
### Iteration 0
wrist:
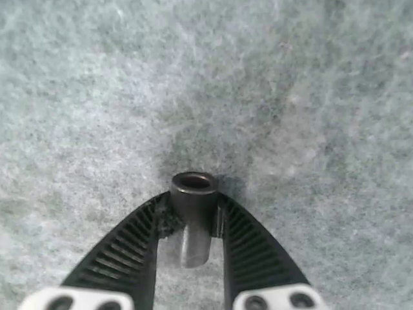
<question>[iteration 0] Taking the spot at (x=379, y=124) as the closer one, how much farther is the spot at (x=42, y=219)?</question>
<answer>Along the optical axis, the spot at (x=42, y=219) is offset behind the spot at (x=379, y=124) by 2.3 cm.</answer>
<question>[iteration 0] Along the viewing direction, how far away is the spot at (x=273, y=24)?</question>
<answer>Looking through the camera, the spot at (x=273, y=24) is about 9.7 cm away.</answer>

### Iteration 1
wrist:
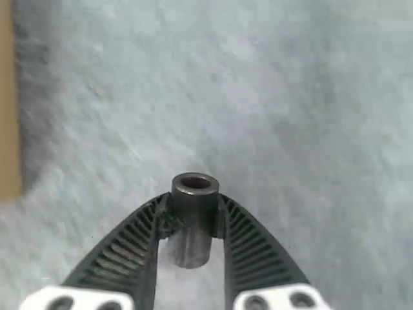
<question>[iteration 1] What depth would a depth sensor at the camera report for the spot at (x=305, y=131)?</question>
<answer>The camera sees the spot at (x=305, y=131) at a depth of 18.1 cm.</answer>
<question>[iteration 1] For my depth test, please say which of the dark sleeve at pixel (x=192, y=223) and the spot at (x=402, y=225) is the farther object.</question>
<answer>Comparing how far the dark sleeve at pixel (x=192, y=223) and the spot at (x=402, y=225) are from the camera, the farther is the spot at (x=402, y=225).</answer>

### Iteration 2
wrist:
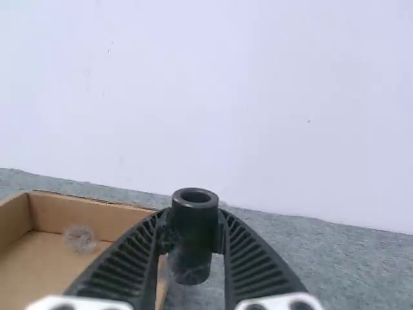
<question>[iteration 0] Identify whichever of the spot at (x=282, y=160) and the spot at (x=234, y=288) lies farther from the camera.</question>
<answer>Comparing how far the spot at (x=282, y=160) and the spot at (x=234, y=288) are from the camera, the farther is the spot at (x=282, y=160).</answer>
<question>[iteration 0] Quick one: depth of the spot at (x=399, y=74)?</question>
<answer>Looking through the camera, the spot at (x=399, y=74) is about 10.2 cm away.</answer>
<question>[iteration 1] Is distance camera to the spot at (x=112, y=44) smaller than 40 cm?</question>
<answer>Yes.</answer>
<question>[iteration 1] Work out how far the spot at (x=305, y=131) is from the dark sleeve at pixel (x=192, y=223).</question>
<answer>The distance separating the spot at (x=305, y=131) and the dark sleeve at pixel (x=192, y=223) is roughly 10.3 cm.</answer>
